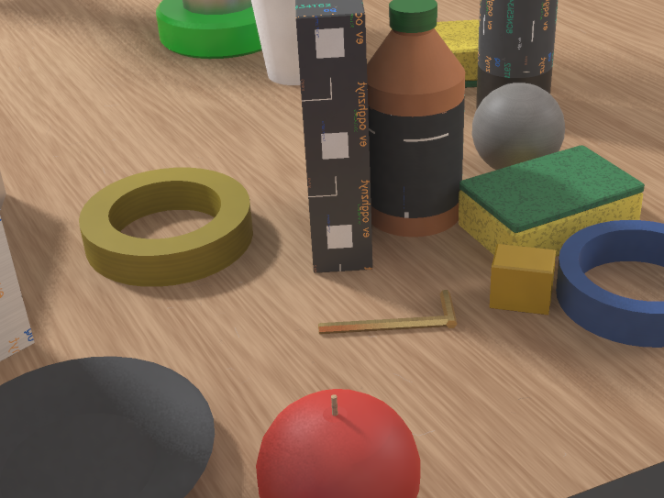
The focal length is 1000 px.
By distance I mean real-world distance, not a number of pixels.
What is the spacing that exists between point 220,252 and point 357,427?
0.245 metres

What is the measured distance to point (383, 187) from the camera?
0.665 meters

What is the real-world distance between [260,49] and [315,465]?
61.3 cm

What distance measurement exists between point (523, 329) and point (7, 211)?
38.5cm

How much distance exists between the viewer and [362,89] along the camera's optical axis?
577 millimetres

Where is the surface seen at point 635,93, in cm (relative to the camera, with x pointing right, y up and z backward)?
(25.6, 13.2, -84.9)

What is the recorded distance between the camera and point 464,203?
2.191 ft

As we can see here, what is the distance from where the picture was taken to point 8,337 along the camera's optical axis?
0.583m

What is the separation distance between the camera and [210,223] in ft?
2.161

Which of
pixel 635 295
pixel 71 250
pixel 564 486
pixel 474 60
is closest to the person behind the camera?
pixel 564 486

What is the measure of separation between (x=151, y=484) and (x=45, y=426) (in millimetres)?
80

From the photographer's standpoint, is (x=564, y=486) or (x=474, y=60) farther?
(x=474, y=60)

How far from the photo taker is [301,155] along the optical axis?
0.783 m

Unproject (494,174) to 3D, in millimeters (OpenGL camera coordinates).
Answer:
(109, 50, -672)

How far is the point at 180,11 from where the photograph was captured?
0.966m

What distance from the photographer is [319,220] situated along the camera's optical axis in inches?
24.60

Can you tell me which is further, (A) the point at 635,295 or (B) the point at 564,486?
(A) the point at 635,295
